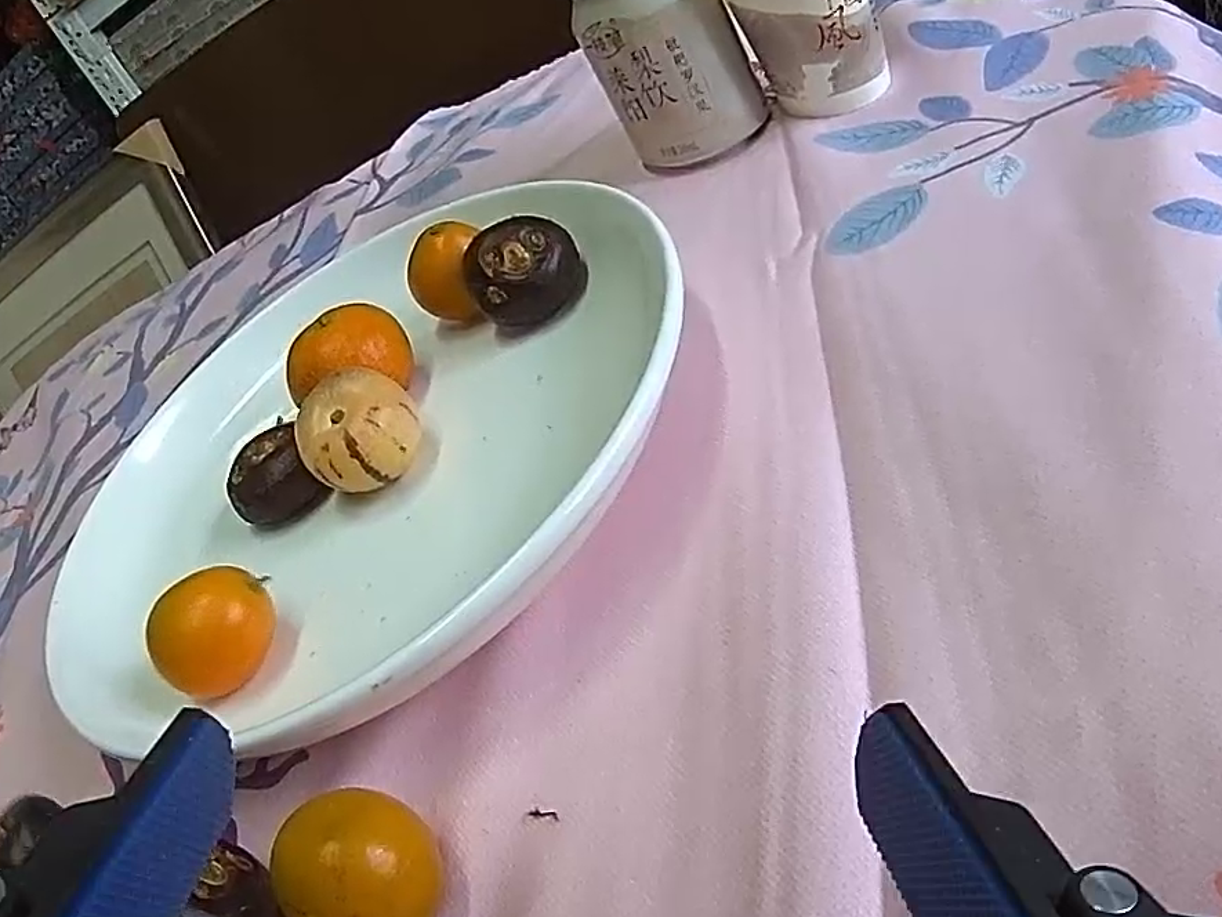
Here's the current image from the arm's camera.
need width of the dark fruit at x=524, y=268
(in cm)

3.9 cm

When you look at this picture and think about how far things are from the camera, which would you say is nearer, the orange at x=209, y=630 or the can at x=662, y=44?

the orange

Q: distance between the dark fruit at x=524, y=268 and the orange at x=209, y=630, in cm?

15.8 cm

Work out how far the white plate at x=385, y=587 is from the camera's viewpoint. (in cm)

24.4 cm

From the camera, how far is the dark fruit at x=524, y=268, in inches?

11.3 in

